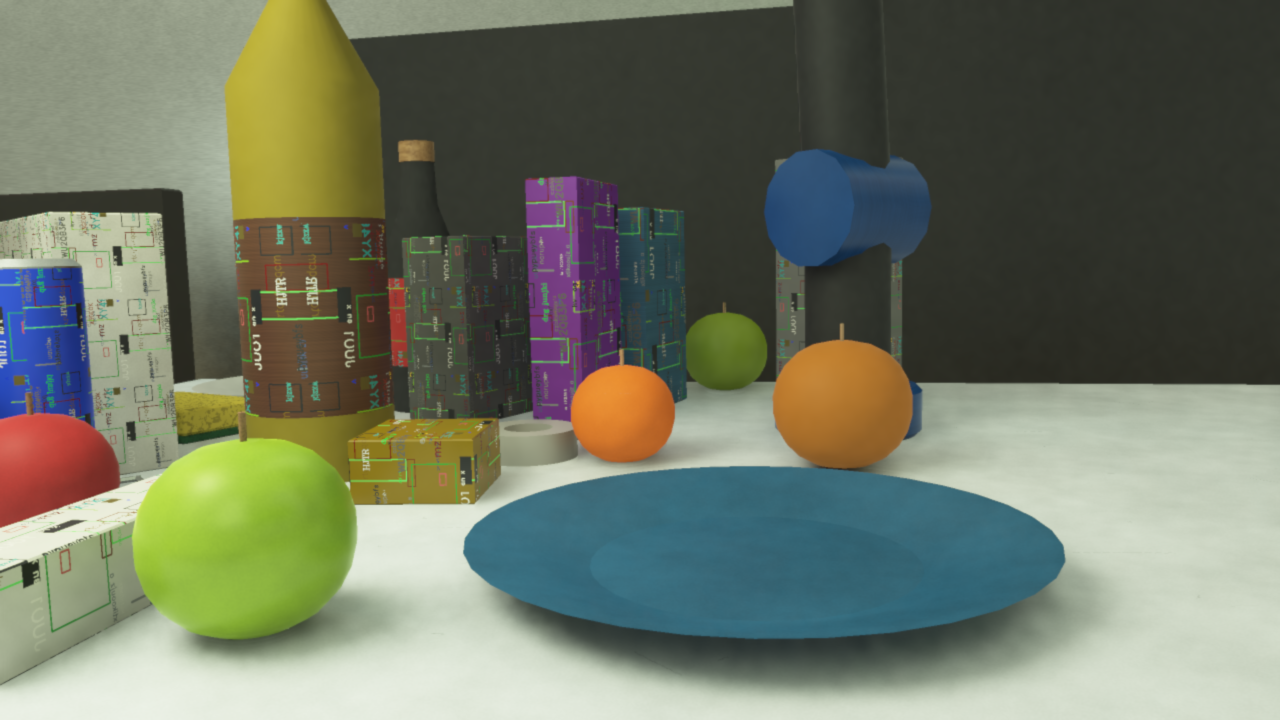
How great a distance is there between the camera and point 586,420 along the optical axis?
0.589 m

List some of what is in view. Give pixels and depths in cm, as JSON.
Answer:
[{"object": "plate", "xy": [764, 552], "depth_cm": 40.6}]

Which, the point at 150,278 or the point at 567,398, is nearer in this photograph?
the point at 150,278

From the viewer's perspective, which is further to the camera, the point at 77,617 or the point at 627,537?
the point at 627,537

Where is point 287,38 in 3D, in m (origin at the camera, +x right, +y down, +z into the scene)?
(-0.200, -0.182, 0.550)

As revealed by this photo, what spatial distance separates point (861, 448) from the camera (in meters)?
0.550

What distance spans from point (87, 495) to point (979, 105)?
3.047ft

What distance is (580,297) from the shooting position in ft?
2.231

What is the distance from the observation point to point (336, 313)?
0.561 metres

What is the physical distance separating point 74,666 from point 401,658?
0.347 ft

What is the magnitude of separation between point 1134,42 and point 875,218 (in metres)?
0.562

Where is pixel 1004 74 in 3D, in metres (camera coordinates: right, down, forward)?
(0.390, -0.305, 1.037)

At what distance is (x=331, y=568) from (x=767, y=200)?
17.52 inches

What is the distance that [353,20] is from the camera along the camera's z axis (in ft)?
9.473

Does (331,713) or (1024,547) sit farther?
(1024,547)

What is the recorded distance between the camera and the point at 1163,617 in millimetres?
336

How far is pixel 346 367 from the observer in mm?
567

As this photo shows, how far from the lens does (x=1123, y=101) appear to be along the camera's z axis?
101.6cm
